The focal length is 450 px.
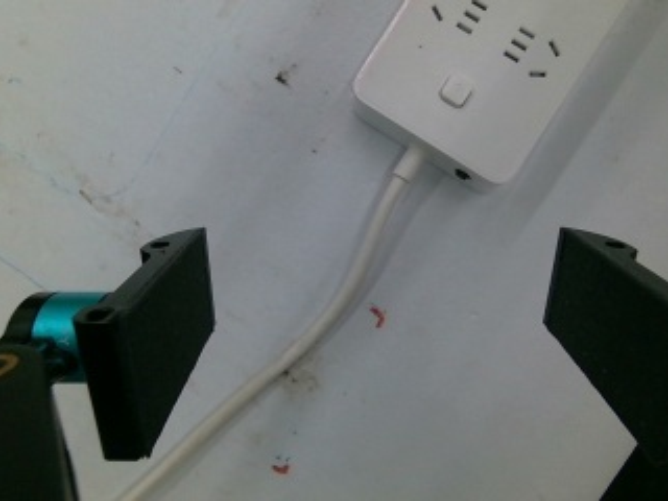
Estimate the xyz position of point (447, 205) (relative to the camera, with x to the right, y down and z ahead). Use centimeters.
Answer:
(5.9, -2.3, 23.5)

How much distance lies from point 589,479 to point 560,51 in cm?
21.1

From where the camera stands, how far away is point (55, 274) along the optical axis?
25.3 cm

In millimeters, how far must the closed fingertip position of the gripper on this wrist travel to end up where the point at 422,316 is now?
130

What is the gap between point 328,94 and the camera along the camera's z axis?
0.240 m

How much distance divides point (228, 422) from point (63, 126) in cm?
18.7

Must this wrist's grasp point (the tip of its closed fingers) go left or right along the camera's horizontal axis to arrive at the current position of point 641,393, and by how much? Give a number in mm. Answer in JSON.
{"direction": "right", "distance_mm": 43}

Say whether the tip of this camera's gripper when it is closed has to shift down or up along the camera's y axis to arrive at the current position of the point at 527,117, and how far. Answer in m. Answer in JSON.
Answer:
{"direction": "up", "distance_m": 0.068}

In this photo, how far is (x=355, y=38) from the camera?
0.785ft

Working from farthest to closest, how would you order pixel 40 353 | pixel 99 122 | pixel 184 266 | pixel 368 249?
pixel 99 122
pixel 368 249
pixel 184 266
pixel 40 353

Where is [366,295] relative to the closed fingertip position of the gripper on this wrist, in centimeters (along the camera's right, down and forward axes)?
(0.6, 1.6, 12.5)

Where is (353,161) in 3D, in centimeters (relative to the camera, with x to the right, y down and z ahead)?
(1.1, -4.7, 23.9)

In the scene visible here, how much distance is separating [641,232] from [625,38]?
99 millimetres

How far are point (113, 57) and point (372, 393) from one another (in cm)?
23.1

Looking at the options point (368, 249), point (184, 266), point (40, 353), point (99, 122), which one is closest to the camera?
point (40, 353)

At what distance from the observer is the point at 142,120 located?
249mm

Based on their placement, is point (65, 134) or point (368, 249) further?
point (65, 134)

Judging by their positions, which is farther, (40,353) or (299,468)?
(299,468)

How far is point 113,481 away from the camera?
0.250 metres

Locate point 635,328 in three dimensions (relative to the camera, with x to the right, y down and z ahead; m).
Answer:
(0.054, 0.014, 0.080)

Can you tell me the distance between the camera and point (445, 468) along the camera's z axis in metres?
0.235

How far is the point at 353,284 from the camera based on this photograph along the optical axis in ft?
0.763

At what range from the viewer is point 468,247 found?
234 mm

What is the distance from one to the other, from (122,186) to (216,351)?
104 mm

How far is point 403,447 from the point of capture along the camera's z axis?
0.776ft

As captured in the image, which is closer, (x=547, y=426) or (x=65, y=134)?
(x=547, y=426)
